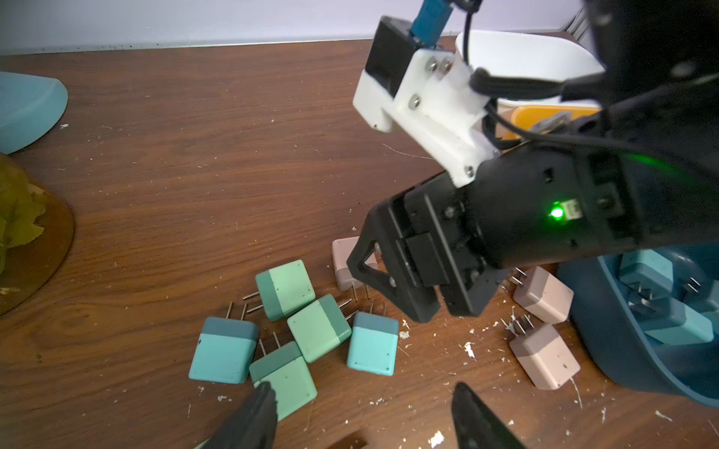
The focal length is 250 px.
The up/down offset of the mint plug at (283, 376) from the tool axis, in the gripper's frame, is 3.6 in down.
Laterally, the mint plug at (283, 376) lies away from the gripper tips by 2.4 in left.
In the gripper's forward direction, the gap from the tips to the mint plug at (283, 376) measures 2.9 in.
